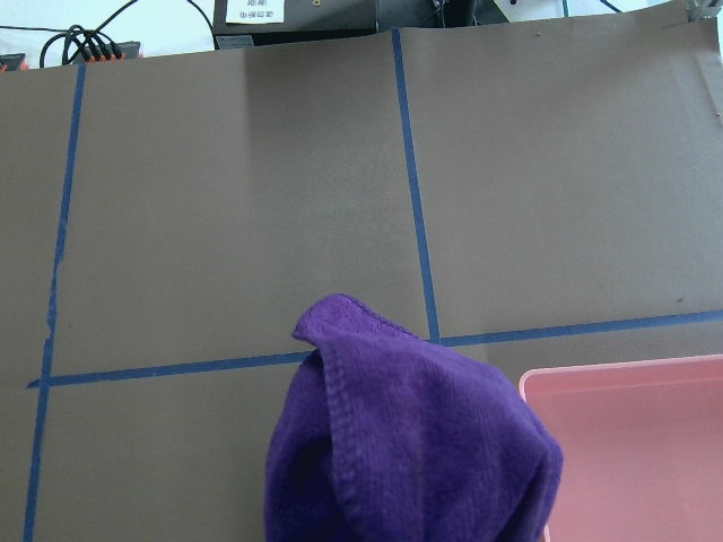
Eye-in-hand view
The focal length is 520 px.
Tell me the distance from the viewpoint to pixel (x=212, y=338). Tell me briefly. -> Relative to the camera, pixel (x=212, y=338) sits at a depth of 54.6 cm.
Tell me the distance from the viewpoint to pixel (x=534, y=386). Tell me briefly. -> Relative to the camera, pixel (x=534, y=386) sits at a depth of 48.6 cm.
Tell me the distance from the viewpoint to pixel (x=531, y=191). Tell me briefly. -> Relative to the camera, pixel (x=531, y=191) sits at a depth of 59.4 cm.
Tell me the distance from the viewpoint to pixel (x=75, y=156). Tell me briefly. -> Relative to the camera, pixel (x=75, y=156) sits at a depth of 62.3 cm.
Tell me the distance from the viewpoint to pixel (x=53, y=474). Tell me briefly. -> Relative to the camera, pixel (x=53, y=474) sits at a depth of 50.4 cm.
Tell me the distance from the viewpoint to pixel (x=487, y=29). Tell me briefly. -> Relative to the camera, pixel (x=487, y=29) sits at a depth of 66.8 cm.
